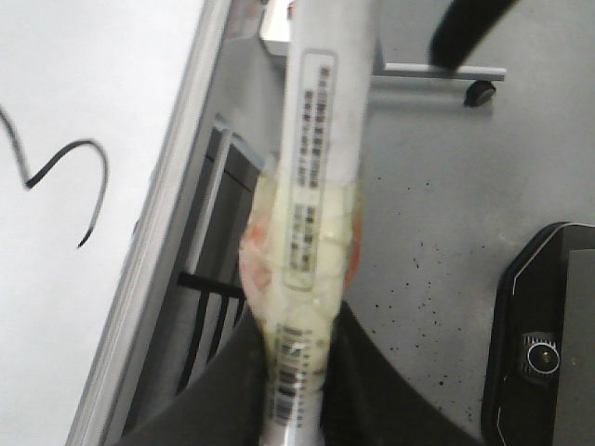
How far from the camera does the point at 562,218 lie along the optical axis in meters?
0.993

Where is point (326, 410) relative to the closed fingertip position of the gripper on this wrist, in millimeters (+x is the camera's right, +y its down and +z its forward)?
(6, 9, -21)

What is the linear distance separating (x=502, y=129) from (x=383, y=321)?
1.740 ft

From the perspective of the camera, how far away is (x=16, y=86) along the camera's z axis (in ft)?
0.777

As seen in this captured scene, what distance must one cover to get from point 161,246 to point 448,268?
2.801 feet

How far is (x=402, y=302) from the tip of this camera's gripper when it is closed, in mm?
958

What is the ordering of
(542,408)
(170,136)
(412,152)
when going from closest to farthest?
(170,136)
(542,408)
(412,152)

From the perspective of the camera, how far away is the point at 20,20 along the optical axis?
239 mm

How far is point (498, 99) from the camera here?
111.3cm

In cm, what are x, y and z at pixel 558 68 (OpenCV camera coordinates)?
(61.6, -32.3, 109.7)

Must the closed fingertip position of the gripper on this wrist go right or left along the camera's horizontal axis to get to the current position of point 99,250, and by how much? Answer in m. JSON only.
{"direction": "left", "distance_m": 0.113}

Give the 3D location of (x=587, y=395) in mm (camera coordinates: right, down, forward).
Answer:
(409, 270, 653)

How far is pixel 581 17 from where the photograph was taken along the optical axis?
1.120 m

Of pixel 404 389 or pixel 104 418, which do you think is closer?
pixel 404 389

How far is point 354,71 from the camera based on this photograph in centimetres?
7.5

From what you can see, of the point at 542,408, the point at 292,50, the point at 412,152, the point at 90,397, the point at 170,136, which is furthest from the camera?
the point at 412,152

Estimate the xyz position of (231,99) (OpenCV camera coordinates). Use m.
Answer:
(-0.060, -0.093, 0.408)

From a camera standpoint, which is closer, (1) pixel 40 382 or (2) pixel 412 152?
(1) pixel 40 382

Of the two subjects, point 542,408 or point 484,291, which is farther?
point 484,291

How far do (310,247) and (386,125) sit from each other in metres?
1.132

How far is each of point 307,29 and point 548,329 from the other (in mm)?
870

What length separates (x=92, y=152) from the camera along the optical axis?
0.261 metres

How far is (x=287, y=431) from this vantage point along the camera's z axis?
0.092m

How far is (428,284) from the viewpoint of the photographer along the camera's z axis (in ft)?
3.356

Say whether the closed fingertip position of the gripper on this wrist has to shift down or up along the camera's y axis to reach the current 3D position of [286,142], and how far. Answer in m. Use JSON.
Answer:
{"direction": "up", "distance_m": 0.044}

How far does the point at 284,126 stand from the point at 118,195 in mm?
217

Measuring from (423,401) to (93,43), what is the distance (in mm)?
264
